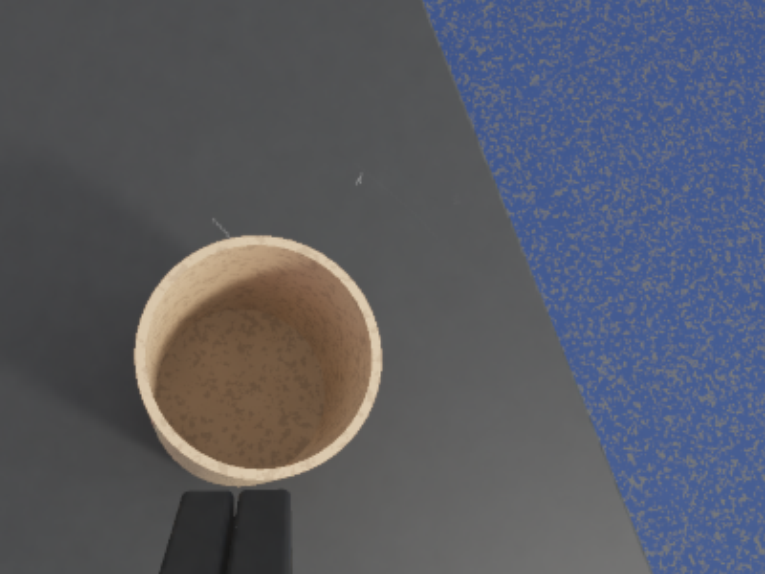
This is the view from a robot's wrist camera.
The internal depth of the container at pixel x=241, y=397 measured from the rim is 3 in.
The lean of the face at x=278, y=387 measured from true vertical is 90°.
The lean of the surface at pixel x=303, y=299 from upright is 0°.
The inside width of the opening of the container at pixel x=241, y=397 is 2 in.
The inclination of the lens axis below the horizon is 69°.
